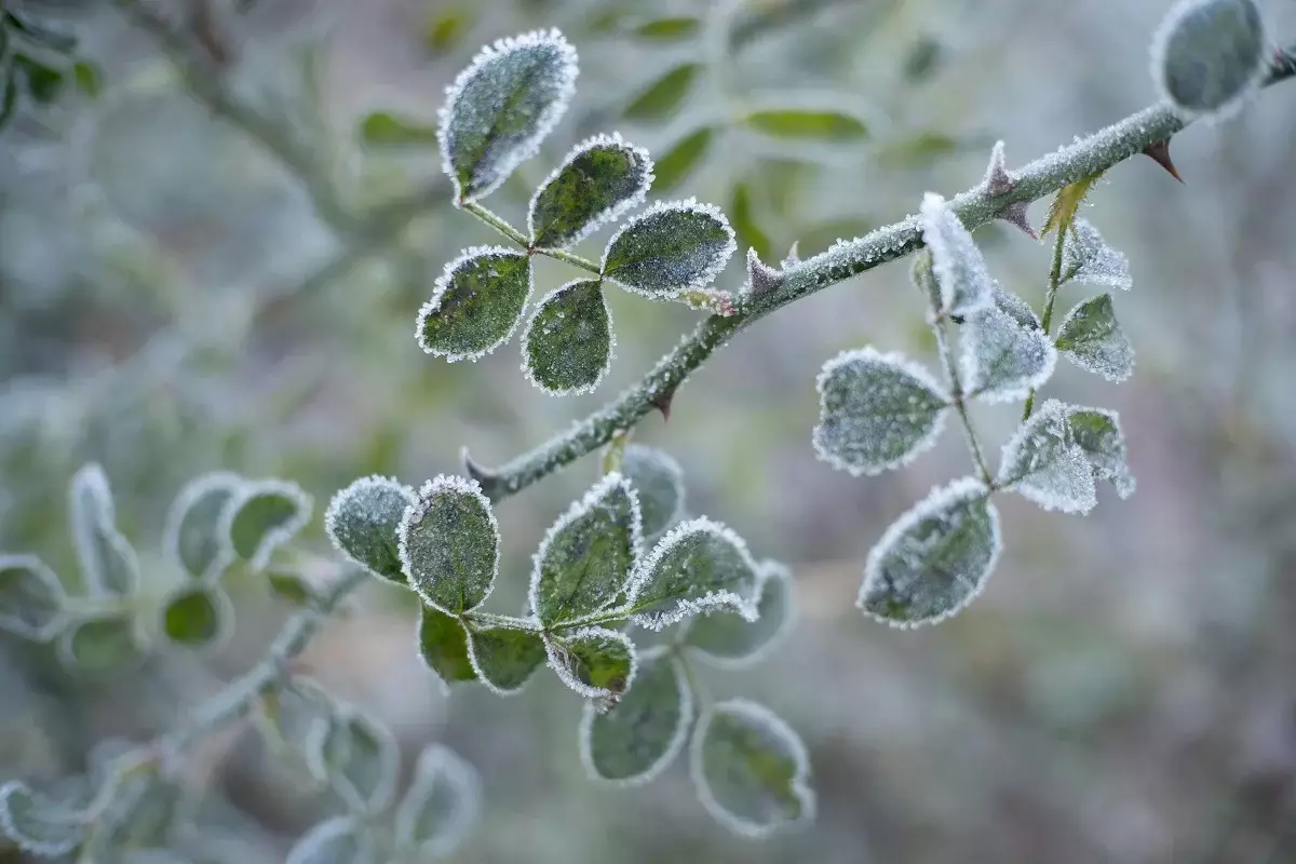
From the viewpoint of this photo, pixel (1206, 65) is 0.152 m away.
The distance of pixel (1206, 65) from the thin stem at (1050, 304) is about 0.037 m.
The thin stem at (1050, 304) is at a depth of 0.178 m.
The z-distance from the camera to pixel (517, 652) is 0.183 m.
